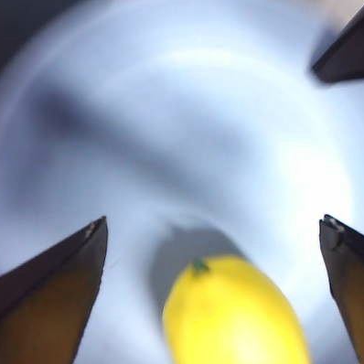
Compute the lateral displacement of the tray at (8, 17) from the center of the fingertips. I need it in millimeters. 146 millimeters to the left
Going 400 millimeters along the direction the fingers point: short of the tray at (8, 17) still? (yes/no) no
